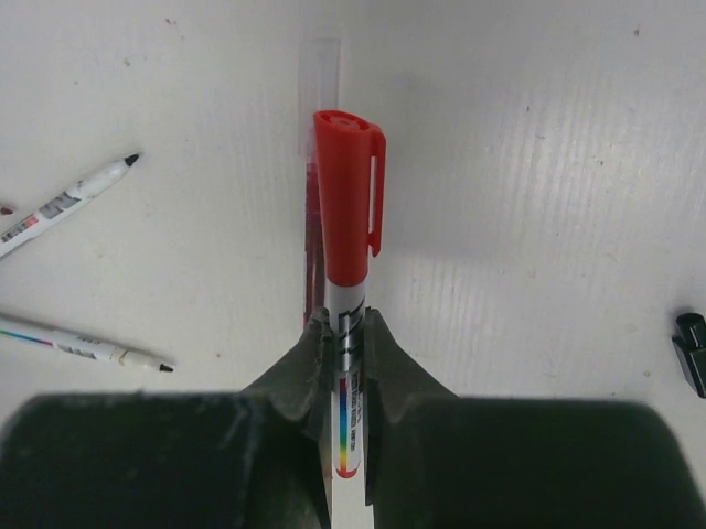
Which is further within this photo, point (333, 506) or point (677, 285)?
point (333, 506)

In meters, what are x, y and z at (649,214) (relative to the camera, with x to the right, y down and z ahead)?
(0.109, -0.020, 0.157)

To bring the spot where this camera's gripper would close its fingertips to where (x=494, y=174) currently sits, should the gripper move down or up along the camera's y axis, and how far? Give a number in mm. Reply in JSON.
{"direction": "up", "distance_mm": 53}

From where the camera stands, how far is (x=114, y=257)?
0.22 metres

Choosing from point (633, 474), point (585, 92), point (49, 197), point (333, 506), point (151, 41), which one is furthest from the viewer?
point (333, 506)

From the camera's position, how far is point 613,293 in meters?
0.17

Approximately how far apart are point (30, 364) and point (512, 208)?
0.30 m

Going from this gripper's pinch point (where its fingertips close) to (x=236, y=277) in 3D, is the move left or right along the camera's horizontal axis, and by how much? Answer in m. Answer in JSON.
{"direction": "left", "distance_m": 0.056}

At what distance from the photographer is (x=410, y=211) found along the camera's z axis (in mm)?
177

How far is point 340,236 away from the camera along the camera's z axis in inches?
3.89

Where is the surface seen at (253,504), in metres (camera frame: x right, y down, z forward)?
(-0.008, 0.019, 0.033)

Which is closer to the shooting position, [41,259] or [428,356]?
[428,356]

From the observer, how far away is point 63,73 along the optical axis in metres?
0.19

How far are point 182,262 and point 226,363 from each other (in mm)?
59

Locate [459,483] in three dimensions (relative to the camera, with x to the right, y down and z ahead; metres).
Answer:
(0.007, 0.015, 0.030)

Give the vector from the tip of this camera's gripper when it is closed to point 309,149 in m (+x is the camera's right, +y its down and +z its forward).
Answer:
(-0.017, -0.067, 0.028)

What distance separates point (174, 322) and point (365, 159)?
17.8 centimetres

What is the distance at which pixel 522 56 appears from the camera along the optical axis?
5.86 inches

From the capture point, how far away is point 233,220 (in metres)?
0.20

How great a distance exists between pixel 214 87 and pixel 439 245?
0.12 m

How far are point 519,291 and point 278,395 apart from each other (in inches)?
5.22

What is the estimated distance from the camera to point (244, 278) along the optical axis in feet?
0.68

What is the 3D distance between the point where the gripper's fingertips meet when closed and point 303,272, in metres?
0.06

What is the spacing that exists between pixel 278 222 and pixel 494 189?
0.09m

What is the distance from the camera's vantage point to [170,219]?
206 mm

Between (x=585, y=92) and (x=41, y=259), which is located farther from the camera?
(x=41, y=259)

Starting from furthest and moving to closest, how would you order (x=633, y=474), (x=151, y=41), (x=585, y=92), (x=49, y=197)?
(x=49, y=197) > (x=151, y=41) > (x=585, y=92) > (x=633, y=474)
